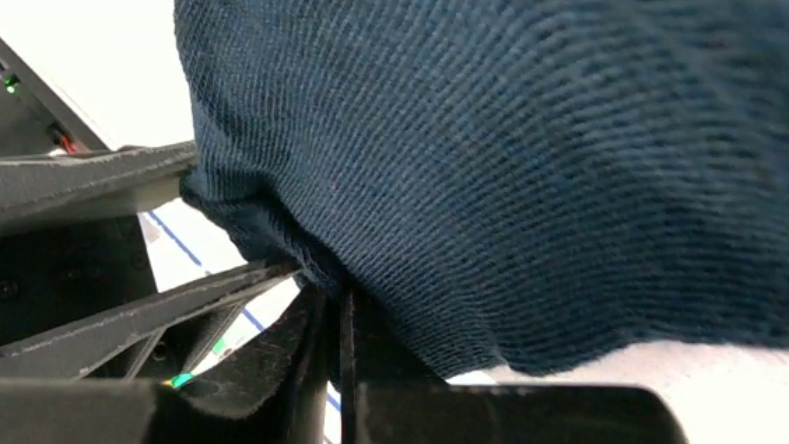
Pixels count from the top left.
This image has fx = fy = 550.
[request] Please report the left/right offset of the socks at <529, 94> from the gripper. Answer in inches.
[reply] 1.1 inches to the right
